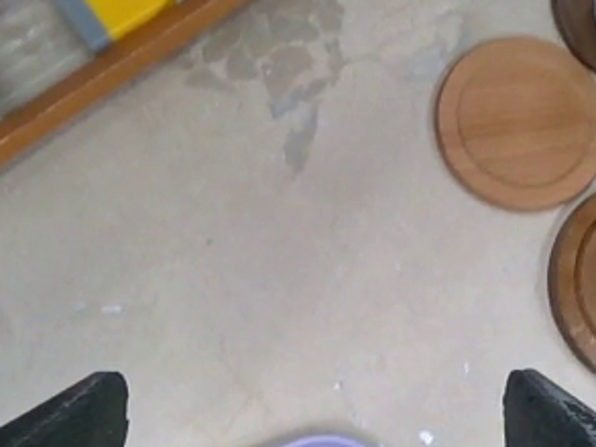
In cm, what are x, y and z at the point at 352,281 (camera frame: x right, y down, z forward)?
(2.7, 2.8, 37.7)

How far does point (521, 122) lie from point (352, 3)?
0.105 m

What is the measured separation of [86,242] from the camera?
1.227 feet

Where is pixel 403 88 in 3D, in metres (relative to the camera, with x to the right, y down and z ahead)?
(0.054, -0.067, 0.397)

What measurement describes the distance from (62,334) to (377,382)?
146 millimetres

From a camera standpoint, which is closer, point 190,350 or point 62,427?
point 62,427

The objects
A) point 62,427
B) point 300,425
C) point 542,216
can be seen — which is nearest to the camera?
point 62,427

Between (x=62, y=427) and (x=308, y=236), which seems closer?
(x=62, y=427)

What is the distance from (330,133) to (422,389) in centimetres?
13.1

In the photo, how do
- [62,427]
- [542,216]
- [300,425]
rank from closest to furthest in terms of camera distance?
[62,427] → [300,425] → [542,216]

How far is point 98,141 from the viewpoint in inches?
15.10

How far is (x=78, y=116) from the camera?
38.5 centimetres

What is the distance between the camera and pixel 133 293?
370 millimetres

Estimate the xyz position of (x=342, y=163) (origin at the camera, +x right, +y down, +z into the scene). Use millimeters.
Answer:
(22, -29, 388)

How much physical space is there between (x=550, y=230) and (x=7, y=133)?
0.257m

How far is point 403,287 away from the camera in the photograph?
37.8 cm

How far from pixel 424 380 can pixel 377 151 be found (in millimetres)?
114

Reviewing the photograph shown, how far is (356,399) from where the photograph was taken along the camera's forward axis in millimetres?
366

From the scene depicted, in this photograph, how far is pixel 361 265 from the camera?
37.9 cm

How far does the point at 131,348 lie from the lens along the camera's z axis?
365 mm

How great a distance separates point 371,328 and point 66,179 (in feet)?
0.521

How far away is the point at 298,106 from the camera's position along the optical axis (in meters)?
0.392
